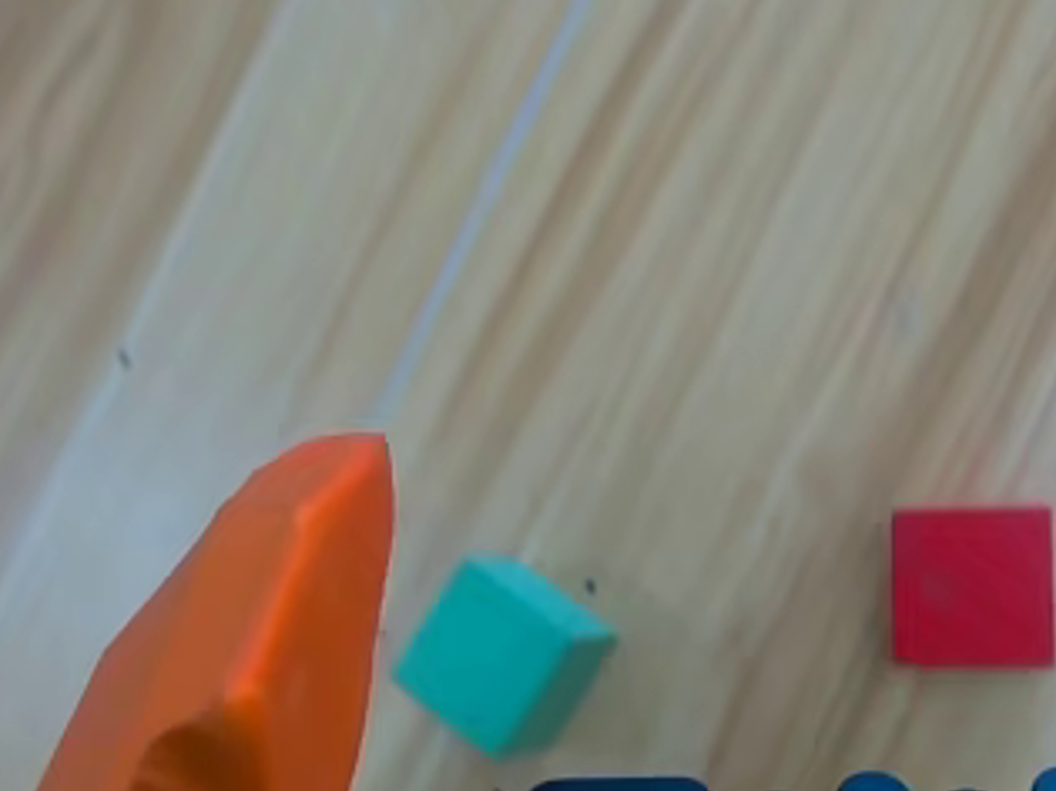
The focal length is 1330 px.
(1) From the camera's view, does putting your hand on the left side of the red cube near (970, 564) and pushing move the red cube near (970, 564) toward the green cube near (501, 658)? Answer in JSON.
Solution: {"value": "no"}
(2) Dragging the mouse pointer from the red cube near (970, 564) to the green cube near (501, 658) in this image, which way would it move, right or left? Answer in JSON.
Solution: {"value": "left"}
